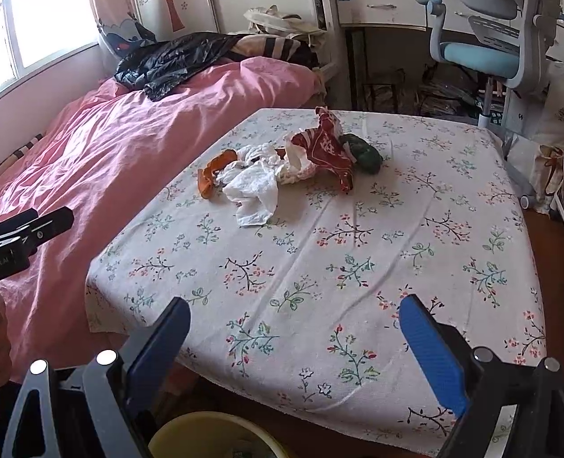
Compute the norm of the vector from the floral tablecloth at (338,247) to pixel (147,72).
118.1 cm.
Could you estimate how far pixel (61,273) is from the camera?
28.1 cm.
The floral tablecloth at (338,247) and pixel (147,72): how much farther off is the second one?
69.7 cm.
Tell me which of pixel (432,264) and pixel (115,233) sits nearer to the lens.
Pixel (432,264).
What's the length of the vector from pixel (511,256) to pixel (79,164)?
66.4 cm.
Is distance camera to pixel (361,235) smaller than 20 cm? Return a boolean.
False
